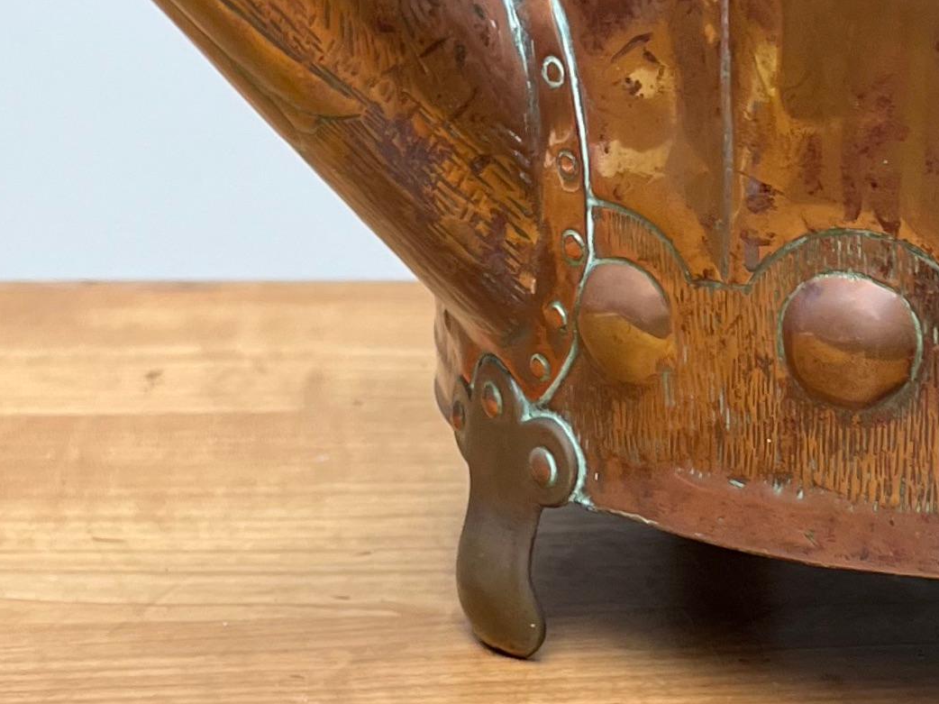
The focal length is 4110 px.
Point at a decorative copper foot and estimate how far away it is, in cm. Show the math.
Position in the image: (506, 507)
Edges: (501, 649), (509, 374)
Size in the image = sqrt((509 - 501)^2 + (649 - 374)^2) = 275 px
True size: about 6.5 cm
Distance = focal length * true size / size in the image = 4110 * 6.5 / 275 = 97.1 cm
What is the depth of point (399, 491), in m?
1.102
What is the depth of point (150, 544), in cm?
106.4
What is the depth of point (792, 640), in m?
1.008
